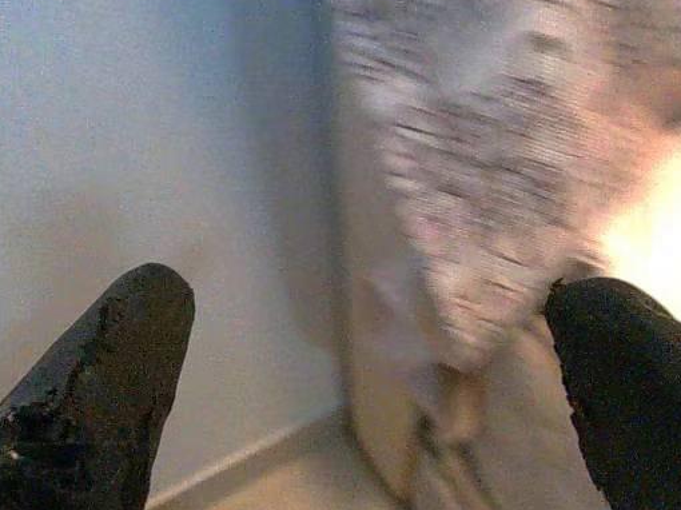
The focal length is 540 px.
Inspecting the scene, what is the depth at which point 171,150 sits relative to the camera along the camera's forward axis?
0.381 m

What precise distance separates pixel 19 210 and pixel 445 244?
0.923 ft

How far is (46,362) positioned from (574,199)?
0.241 meters

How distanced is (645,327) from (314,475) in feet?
2.751

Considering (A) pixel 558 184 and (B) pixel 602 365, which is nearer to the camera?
(B) pixel 602 365

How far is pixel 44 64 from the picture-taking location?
0.307 m

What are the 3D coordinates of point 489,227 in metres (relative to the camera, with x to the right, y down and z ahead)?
(0.069, -0.013, 0.251)

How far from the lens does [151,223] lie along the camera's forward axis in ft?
1.343

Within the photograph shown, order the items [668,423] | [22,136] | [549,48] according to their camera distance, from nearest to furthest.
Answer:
[668,423] < [549,48] < [22,136]

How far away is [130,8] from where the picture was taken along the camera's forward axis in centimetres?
30.9

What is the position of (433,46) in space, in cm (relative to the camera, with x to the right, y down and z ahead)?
(3.7, -8.3, 21.4)

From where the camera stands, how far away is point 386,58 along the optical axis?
220mm

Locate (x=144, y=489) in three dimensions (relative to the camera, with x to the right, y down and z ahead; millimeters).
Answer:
(-27, 32, 73)

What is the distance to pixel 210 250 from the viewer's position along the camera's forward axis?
0.456 meters

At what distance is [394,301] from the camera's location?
1.108 feet

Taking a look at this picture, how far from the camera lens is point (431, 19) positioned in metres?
0.210

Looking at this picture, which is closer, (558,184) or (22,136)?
(558,184)

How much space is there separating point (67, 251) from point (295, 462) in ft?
1.914

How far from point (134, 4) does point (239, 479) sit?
2.285 feet

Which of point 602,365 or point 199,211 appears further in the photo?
point 199,211

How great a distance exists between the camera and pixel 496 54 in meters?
0.214

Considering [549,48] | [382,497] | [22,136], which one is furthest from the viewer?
[382,497]

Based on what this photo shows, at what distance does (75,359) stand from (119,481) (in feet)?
0.053
